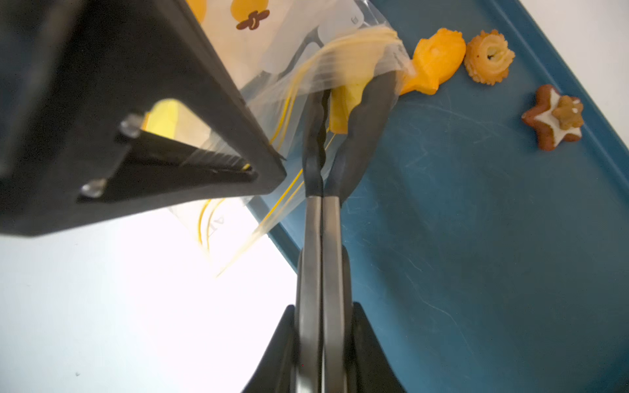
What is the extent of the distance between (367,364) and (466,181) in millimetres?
171

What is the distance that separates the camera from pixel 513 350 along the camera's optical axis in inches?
7.21

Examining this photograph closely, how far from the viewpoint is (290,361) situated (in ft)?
0.237

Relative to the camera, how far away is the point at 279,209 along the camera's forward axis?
0.176 m

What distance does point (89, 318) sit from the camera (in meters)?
0.172

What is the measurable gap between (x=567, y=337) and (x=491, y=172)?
0.477ft

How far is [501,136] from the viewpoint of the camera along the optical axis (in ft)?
0.615

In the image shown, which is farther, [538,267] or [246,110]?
[538,267]

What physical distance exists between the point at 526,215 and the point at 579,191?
53 millimetres

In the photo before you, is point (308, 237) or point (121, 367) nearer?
point (308, 237)

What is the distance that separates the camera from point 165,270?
0.175 m

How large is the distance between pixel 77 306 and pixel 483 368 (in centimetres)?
32.7

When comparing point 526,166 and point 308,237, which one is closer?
point 308,237

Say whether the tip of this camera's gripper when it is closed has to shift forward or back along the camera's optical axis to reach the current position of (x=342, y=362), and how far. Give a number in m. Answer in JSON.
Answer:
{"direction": "back", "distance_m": 0.024}

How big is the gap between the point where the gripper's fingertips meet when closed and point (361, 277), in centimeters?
9.1

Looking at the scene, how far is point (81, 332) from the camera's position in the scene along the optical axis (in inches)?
6.73

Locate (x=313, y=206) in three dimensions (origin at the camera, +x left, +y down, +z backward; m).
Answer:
(0.002, 0.006, -0.095)

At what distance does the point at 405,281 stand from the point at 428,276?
20 mm

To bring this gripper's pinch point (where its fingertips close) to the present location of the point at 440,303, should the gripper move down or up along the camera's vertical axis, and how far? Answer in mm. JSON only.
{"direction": "down", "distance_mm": 34}

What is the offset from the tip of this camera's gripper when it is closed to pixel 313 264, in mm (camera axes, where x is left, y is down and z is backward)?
(3, -25, 11)

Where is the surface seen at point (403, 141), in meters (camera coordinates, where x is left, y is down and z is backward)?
(-0.070, -0.039, -0.182)

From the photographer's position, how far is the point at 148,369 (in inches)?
6.81

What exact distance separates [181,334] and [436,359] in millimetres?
207

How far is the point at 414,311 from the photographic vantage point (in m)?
0.180

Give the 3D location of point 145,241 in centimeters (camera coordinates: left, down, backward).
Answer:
(13.8, 3.6, -17.5)
